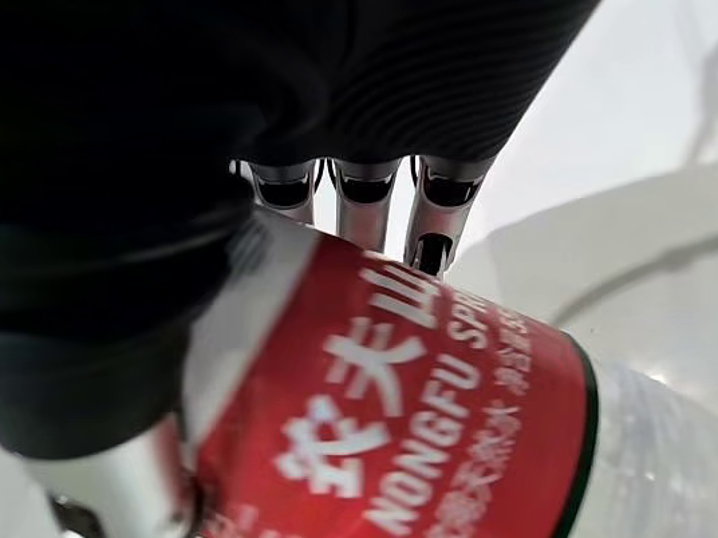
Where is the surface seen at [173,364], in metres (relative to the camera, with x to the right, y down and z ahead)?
(-0.028, 0.015, 0.059)

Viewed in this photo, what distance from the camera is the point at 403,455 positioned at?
0.069 metres

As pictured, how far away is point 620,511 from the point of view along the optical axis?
0.237ft

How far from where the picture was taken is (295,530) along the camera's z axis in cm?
6.6

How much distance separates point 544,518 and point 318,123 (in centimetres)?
7.8

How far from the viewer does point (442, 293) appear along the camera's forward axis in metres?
0.086

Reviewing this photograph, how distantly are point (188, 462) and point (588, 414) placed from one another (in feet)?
0.246

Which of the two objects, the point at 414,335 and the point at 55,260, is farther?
the point at 414,335

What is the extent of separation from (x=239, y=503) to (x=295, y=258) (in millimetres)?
45

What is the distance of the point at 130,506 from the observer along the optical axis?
6.3 cm

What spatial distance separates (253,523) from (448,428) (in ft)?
0.124

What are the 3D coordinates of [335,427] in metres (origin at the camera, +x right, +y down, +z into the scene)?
(-0.004, 0.027, 0.068)

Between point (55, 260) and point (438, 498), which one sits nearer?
point (55, 260)

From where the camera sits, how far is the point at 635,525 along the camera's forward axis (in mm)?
72

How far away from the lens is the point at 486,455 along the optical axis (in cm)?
7.2

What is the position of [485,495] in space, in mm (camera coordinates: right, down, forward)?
(22, 40, 70)

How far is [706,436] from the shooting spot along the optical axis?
0.083 metres

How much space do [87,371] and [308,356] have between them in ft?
0.110

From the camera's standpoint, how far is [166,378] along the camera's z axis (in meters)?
0.059

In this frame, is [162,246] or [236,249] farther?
[236,249]
